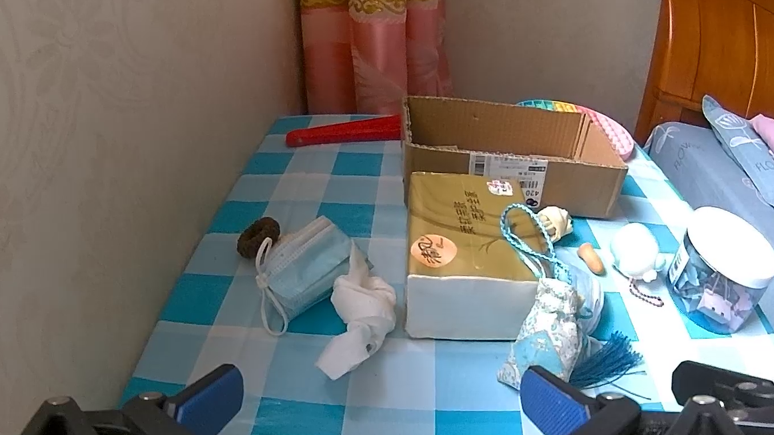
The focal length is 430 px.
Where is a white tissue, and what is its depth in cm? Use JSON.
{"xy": [363, 298], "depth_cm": 28.5}
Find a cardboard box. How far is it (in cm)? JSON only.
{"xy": [471, 288], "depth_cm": 26.6}
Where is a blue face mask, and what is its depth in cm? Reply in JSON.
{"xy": [300, 269], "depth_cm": 30.6}
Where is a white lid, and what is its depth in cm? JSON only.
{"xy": [731, 246], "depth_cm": 27.0}
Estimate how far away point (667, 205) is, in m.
0.44
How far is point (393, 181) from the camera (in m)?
0.46
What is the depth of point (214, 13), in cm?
35.4
